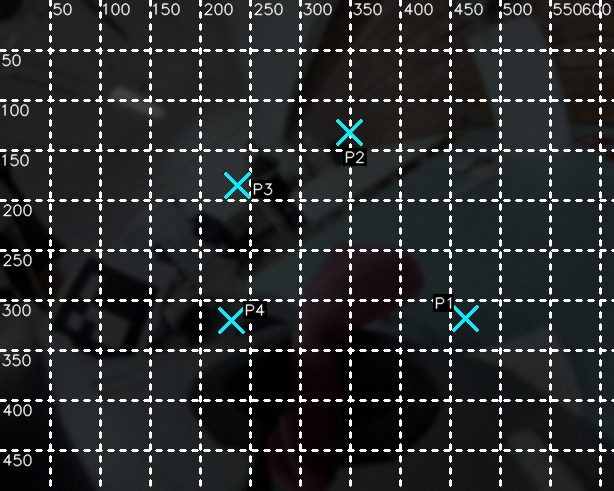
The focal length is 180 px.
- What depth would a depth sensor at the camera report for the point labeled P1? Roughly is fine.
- 106 millimeters.
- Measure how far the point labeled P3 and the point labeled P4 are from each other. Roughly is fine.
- 3828 millimeters.
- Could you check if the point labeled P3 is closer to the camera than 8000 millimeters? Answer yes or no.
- Yes.
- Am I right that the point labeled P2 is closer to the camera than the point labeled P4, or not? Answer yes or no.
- No.
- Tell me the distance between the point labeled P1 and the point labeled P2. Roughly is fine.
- 1347 millimeters.
